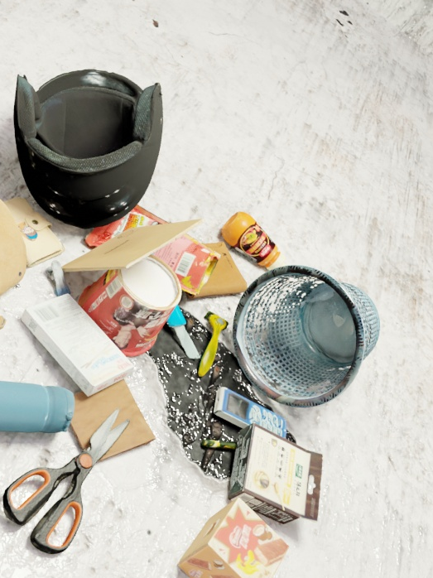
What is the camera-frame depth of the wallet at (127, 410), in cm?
104.6
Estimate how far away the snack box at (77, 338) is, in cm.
107.9
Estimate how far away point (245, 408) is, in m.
1.172
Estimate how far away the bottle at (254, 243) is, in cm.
143.8
